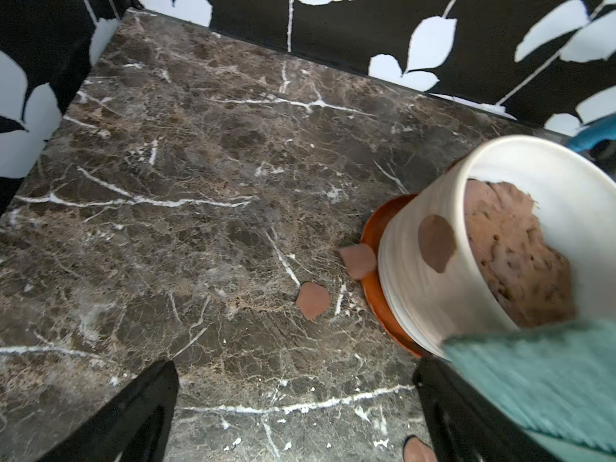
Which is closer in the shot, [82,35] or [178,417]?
[178,417]

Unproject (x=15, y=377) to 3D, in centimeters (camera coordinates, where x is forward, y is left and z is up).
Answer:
(25.1, 29.5, -13.8)

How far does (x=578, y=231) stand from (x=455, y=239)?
0.20 metres

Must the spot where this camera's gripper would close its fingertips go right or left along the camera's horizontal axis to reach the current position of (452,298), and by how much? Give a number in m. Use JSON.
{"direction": "right", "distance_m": 0.121}

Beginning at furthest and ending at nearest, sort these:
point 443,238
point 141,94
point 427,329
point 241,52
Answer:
point 241,52 → point 141,94 → point 427,329 → point 443,238

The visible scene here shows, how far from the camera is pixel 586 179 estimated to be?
274 millimetres

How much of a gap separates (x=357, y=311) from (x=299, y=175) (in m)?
0.20

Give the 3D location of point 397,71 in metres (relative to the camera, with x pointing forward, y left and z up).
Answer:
(0.507, -0.173, 0.293)

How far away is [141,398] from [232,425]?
0.835ft

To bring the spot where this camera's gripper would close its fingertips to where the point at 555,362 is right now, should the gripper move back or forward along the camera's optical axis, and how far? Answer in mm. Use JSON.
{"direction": "forward", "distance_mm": 36}

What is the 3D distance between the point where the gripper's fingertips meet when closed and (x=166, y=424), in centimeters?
4.8

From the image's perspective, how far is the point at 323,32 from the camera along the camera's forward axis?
18.02 inches

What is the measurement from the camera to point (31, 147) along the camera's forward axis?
0.34 m

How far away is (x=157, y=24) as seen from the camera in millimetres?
430

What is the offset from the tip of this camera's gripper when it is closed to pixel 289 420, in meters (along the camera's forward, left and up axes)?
(0.195, 0.017, -0.149)

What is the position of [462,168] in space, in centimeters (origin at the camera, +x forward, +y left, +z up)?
(22.5, -13.1, 5.0)

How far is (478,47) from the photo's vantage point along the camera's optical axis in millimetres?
451

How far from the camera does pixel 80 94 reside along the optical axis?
360 millimetres

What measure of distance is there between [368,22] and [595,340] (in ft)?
1.62

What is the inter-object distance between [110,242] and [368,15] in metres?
0.50

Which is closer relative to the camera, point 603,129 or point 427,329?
point 427,329

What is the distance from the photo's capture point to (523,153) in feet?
0.89

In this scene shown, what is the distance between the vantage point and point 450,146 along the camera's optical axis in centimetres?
47.4

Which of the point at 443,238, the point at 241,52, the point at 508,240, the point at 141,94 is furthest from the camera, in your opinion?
the point at 241,52

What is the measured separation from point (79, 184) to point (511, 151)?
1.640 ft

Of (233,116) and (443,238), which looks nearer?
(443,238)

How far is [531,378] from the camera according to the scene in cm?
14.7
